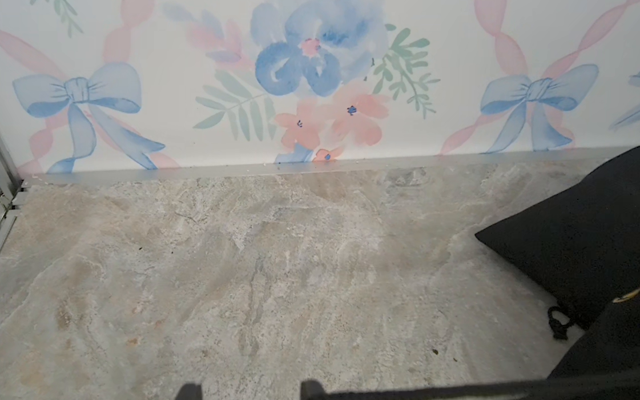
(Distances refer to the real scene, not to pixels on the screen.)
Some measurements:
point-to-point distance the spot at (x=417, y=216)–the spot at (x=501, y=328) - 13.1 centimeters
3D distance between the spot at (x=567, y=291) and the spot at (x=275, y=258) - 26.1 centimeters
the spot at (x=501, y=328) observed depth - 38.3 centimeters
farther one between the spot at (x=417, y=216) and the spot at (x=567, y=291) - The spot at (x=417, y=216)
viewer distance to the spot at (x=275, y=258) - 39.6 centimeters
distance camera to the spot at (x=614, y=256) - 37.3 centimeters
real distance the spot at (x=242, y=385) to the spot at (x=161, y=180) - 25.4 centimeters
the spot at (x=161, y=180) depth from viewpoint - 45.0 centimeters
